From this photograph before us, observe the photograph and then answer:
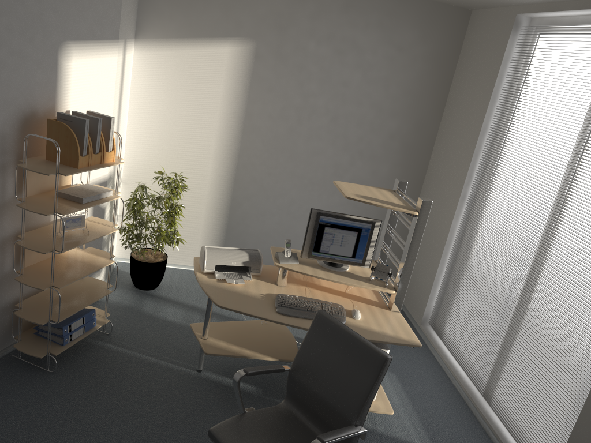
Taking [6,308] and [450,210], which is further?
[450,210]

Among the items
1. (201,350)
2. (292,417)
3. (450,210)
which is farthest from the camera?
(450,210)

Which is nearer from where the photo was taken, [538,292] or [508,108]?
[538,292]

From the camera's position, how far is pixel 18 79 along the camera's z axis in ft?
9.85

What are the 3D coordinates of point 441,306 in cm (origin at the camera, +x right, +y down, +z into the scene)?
(136, 79, 476)

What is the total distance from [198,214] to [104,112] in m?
1.57

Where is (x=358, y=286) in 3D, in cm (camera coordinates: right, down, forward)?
(44, 45, 354)

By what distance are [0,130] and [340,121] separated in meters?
2.99

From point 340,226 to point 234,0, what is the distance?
2.33 meters

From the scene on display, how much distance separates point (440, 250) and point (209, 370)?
2390mm

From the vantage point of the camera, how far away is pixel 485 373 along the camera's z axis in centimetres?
397

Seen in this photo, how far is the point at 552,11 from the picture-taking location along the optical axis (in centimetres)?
366

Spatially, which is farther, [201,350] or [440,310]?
[440,310]

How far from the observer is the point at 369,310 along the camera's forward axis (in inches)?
140

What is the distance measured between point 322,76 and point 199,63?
3.75 feet

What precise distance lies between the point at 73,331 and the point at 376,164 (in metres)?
3.18

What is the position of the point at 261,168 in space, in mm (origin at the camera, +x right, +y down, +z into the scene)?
(-333, -527, 5048)

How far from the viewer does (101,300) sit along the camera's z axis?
14.4ft

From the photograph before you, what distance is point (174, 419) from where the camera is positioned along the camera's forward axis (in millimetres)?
3228

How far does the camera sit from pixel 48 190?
11.1 ft

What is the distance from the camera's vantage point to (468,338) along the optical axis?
4.26 meters

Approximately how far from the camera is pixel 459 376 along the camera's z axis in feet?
14.0

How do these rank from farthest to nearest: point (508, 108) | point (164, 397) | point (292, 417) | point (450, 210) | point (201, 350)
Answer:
point (450, 210) > point (508, 108) > point (201, 350) > point (164, 397) > point (292, 417)
